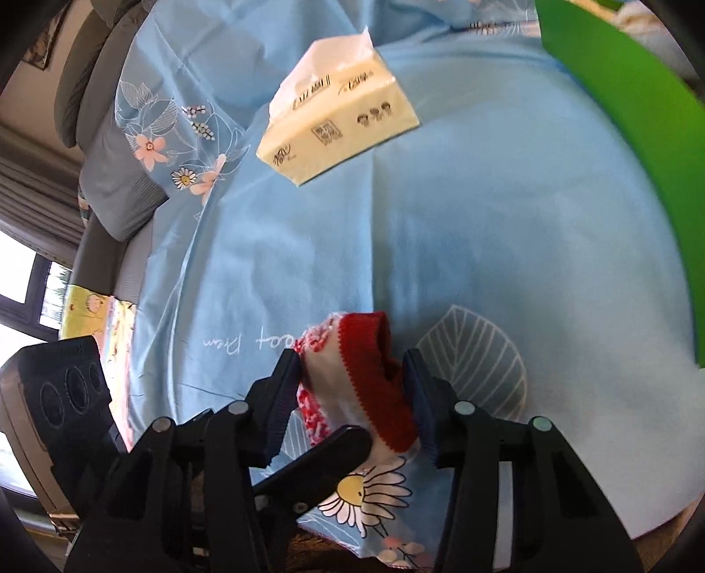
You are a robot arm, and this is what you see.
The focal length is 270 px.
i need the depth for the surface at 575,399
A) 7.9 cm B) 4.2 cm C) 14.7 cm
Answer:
A)
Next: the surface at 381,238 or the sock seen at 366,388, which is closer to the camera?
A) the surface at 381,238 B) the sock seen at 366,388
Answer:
B)
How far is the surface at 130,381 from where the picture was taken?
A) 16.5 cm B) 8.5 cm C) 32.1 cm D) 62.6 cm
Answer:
C)
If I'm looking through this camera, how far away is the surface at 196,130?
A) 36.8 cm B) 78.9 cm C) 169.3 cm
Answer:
A)
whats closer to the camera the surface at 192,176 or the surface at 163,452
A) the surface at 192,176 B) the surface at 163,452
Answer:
B)
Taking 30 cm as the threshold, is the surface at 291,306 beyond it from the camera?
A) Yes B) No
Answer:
B)
